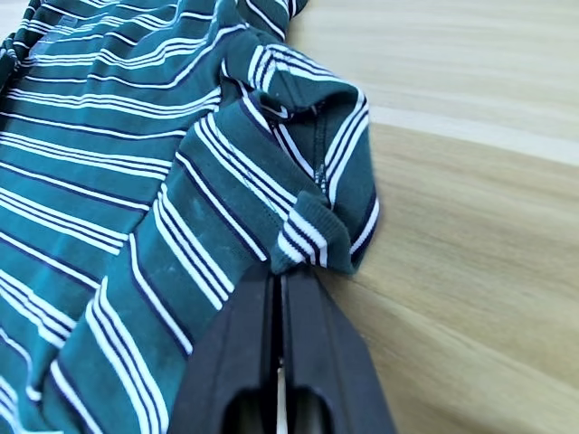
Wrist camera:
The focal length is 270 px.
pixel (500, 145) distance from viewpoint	4.1 in.
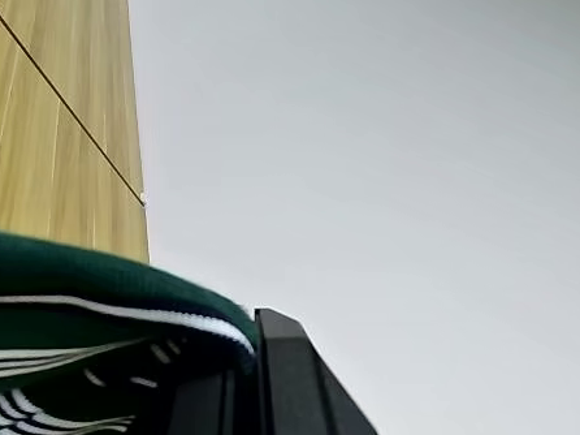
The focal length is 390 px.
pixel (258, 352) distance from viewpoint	2.7 in.
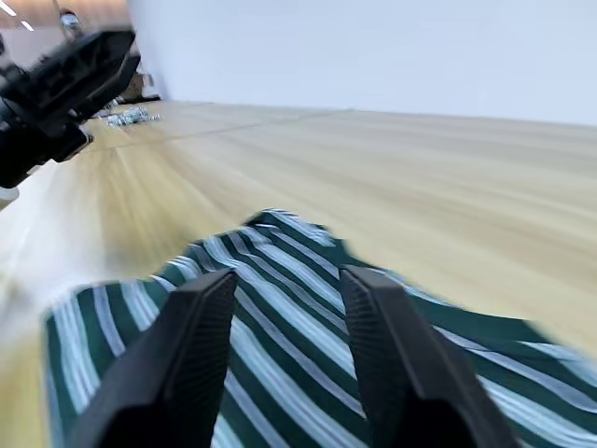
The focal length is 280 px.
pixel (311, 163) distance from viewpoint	17.0 in.
